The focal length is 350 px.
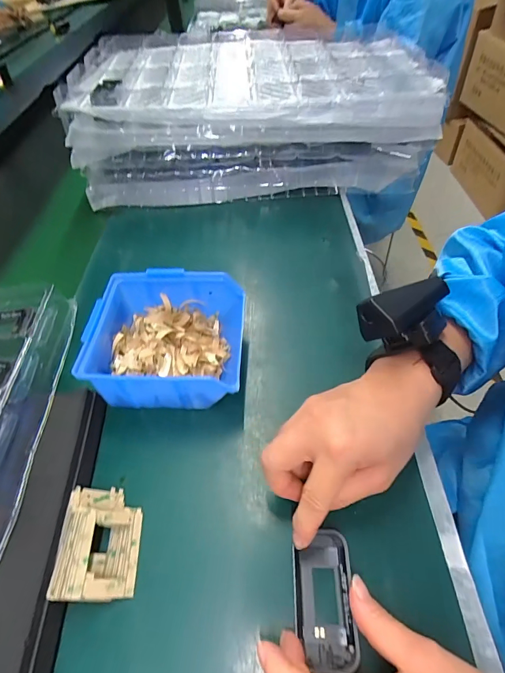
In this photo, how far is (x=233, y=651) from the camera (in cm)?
22.7

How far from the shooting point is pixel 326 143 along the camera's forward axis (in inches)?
20.10

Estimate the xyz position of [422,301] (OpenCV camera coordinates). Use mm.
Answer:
(120, -25, 250)

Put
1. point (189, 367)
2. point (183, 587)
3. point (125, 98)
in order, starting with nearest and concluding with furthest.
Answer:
point (183, 587)
point (189, 367)
point (125, 98)

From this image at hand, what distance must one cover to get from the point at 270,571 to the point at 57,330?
0.29 m

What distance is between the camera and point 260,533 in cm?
27.3

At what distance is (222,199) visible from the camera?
558 millimetres

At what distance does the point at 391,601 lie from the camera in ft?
0.74

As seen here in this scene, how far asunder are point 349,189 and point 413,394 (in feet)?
1.39

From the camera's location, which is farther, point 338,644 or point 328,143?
point 328,143

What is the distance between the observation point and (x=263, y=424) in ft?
1.04

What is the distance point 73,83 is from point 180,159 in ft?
0.50

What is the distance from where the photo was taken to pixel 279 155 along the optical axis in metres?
0.52

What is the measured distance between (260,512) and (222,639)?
0.08m

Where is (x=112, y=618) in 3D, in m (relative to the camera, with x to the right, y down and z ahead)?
(-0.093, 0.186, 0.234)

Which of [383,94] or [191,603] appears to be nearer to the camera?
[191,603]

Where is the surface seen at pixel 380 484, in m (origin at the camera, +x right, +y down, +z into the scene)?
(0.085, 0.099, 0.236)

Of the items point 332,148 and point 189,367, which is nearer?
point 189,367

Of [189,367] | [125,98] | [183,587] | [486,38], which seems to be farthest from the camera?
[486,38]

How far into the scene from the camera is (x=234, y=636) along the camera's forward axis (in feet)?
0.76

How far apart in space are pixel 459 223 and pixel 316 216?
1.79 metres

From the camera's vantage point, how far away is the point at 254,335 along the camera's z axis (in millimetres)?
382

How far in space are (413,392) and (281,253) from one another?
14.15 inches
